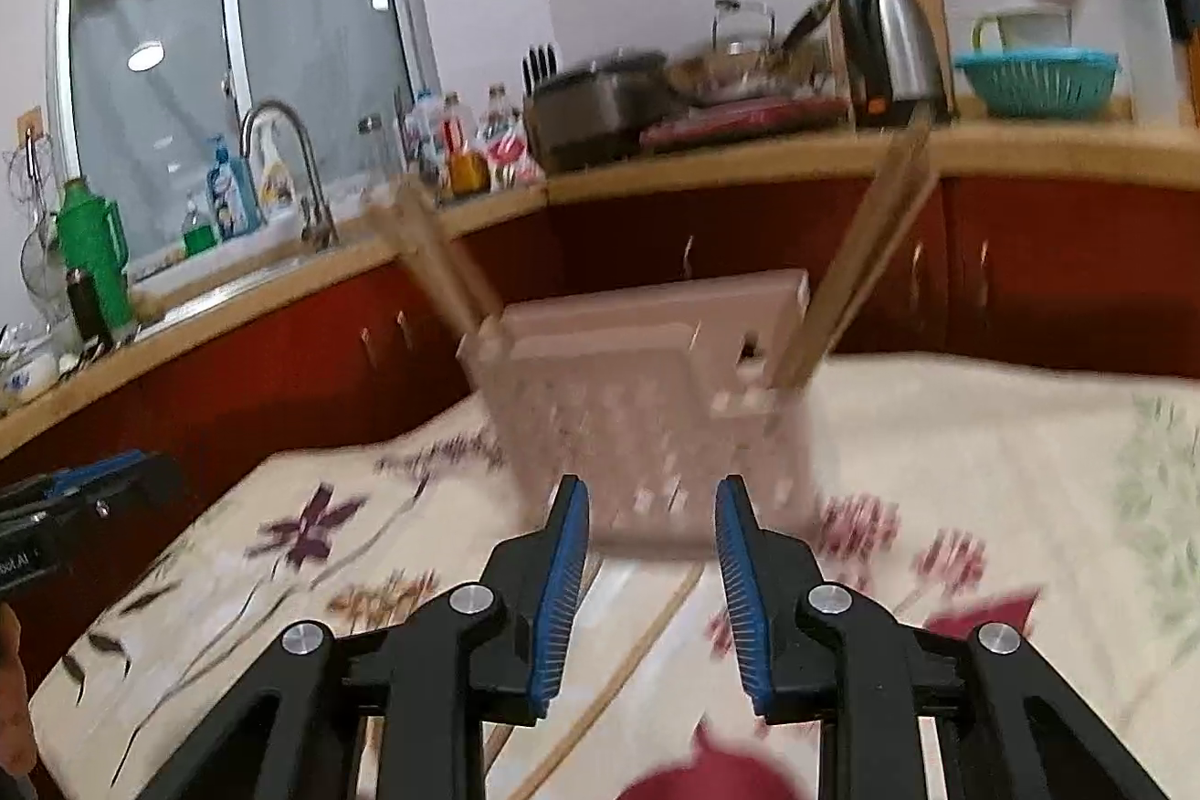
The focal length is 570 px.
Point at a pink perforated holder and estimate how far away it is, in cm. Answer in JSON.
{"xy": [639, 393], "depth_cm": 27.2}
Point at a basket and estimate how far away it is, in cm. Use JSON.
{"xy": [1019, 83], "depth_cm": 63.0}
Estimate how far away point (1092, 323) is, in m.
0.471
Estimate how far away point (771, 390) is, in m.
0.266
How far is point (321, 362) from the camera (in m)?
0.752
